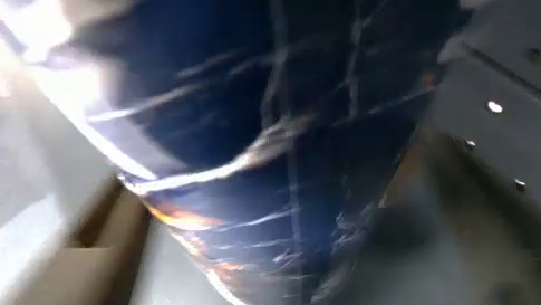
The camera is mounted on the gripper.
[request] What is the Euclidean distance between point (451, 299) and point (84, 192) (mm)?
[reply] 175 mm
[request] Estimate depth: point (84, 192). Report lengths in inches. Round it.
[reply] 7 in
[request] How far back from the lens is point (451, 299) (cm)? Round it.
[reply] 15 cm
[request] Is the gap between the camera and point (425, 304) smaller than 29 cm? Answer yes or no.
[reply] yes
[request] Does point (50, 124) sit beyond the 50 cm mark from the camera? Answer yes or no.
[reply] no
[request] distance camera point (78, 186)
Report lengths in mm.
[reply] 184 mm
